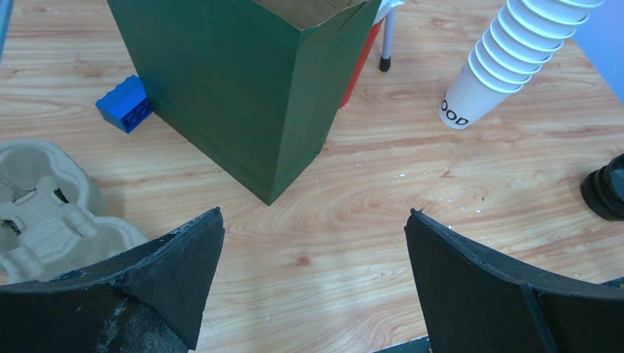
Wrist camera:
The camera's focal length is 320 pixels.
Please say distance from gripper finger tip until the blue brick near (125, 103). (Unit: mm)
360 mm
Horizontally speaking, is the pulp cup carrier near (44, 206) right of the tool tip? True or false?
False
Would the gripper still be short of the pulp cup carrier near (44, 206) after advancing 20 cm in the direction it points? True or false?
False
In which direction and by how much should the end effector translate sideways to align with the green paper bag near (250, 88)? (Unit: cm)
Left 5.0 cm
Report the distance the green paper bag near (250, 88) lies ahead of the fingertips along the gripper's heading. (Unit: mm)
124 mm
